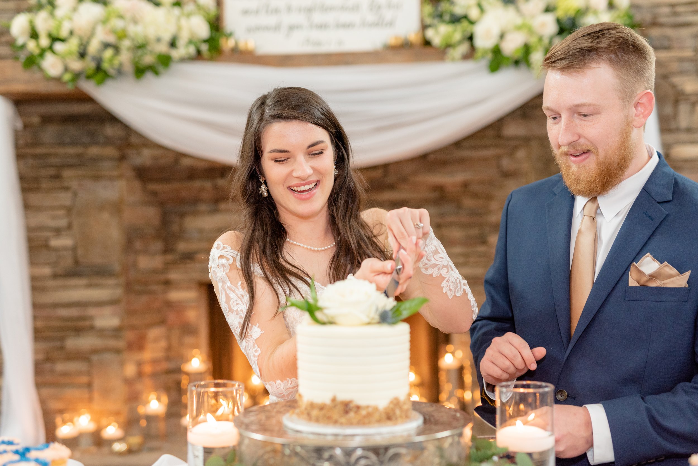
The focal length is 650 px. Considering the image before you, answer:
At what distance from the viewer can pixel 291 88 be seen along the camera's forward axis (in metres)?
2.20

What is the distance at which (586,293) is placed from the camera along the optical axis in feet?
6.15

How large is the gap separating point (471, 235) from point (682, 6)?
1899mm

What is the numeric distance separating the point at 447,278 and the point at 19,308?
9.45 feet

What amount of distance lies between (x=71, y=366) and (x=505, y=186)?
3.15 meters

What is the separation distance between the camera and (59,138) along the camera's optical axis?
4332 millimetres

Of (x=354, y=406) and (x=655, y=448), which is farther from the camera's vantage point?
(x=655, y=448)

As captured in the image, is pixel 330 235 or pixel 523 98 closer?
pixel 330 235

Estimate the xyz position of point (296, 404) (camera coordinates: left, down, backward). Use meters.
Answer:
(0.12, 0.38, -1.43)

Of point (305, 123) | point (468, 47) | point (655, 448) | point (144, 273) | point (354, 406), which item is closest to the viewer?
point (354, 406)

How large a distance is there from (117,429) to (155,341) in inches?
25.0

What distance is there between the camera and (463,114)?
387cm

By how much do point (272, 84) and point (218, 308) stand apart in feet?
6.06

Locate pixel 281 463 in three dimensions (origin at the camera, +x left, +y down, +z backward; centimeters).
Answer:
(12, 41, -115)

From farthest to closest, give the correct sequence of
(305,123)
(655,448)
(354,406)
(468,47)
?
(468,47) → (305,123) → (655,448) → (354,406)

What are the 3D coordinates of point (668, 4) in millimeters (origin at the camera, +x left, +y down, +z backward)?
(-1865, -1335, -3801)

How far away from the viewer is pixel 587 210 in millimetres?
1928

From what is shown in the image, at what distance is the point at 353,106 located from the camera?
152 inches

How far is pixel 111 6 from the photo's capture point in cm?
379

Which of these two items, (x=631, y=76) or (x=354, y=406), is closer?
(x=354, y=406)

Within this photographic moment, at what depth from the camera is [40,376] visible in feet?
14.4

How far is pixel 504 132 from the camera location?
4223mm

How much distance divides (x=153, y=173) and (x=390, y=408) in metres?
3.66
